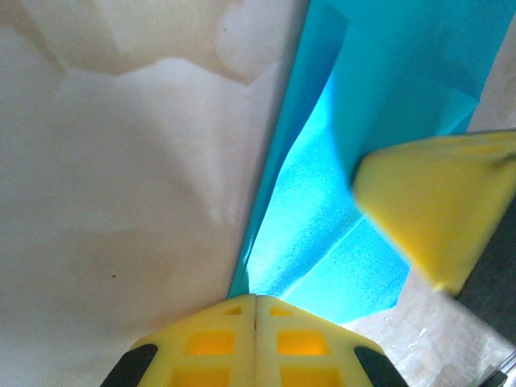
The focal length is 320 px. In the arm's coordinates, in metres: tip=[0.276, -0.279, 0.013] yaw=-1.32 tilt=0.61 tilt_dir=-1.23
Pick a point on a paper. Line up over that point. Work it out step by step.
Paper: at (322, 218)
Spot straight below the gripper: (253, 309)
Gap right in the picture ≈ 0.024 m
Gap up in the picture ≈ 0.025 m
Picture right, in the arm's axes = (cos(yaw), sin(yaw)) = (cos(-1.32), sin(-1.32)) = (0.248, -0.969)
Picture up, in the arm's axes = (-sin(yaw), cos(yaw)) = (0.969, 0.248)
Move = gap right * picture right + gap up * picture up = 0.024 * (0.248, -0.969) + 0.025 * (0.969, 0.248) = (0.030, -0.017) m
Goal = tip + move = (0.276, -0.279) + (0.030, -0.017) = (0.306, -0.296) m
Distance to move = sqrt(0.030^2 + (-0.017)^2) = 0.034 m
Lined up before moving (within 0.02 m)? 0.034 >= 0.02, so no
